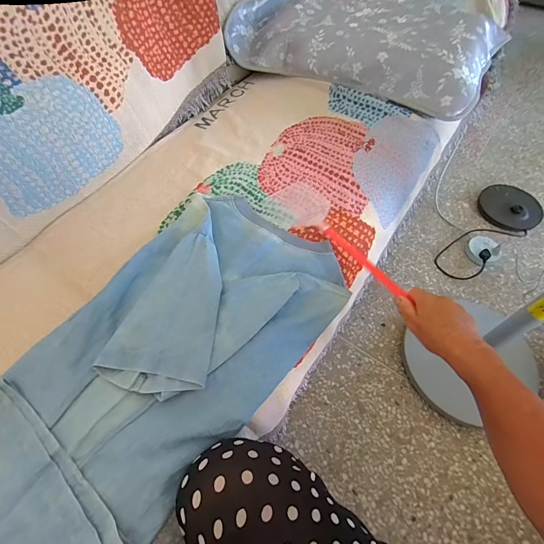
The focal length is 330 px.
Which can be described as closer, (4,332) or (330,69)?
(4,332)

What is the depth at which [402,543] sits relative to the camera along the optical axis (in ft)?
2.36

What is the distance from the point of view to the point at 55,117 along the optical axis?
64.9cm

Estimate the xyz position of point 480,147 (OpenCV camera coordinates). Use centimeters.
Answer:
(86.9, -52.1, 136.7)

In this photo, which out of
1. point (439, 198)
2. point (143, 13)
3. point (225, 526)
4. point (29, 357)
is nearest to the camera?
point (225, 526)

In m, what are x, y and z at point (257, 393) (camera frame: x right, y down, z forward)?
(-0.021, 0.175, 0.489)

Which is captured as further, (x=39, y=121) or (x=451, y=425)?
(x=451, y=425)

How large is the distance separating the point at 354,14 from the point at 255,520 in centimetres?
110.5

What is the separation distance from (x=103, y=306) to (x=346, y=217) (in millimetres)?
454

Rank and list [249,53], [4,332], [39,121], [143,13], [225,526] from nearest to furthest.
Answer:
[225,526]
[4,332]
[39,121]
[143,13]
[249,53]

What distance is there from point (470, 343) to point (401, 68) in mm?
671

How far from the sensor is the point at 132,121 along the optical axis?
757 mm

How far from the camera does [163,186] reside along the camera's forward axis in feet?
2.31

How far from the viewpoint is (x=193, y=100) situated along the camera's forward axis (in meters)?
0.86

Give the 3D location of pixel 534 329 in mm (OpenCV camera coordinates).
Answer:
(737, 161, 942)

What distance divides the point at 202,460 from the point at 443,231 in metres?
1.06

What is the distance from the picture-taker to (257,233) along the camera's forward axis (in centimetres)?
59.5

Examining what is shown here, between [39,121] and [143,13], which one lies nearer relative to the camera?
[39,121]

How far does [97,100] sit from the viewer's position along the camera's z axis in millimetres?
696

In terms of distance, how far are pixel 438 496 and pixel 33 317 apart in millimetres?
898

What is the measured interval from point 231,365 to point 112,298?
8.84 inches

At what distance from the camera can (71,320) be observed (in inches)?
20.49

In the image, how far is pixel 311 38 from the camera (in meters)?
0.83
